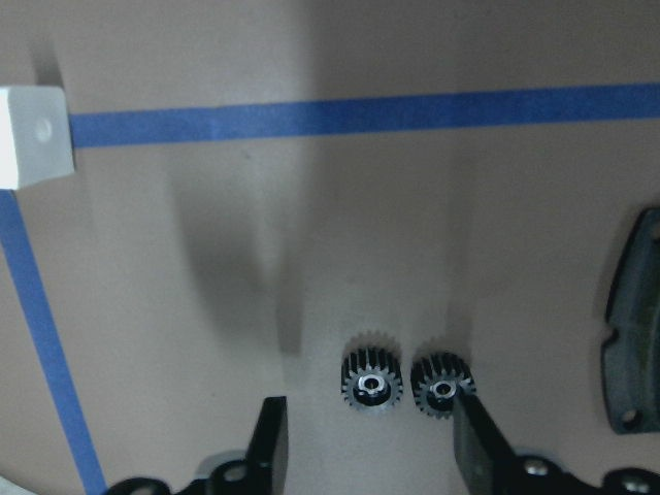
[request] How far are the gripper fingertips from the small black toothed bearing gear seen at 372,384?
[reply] 0.6 in
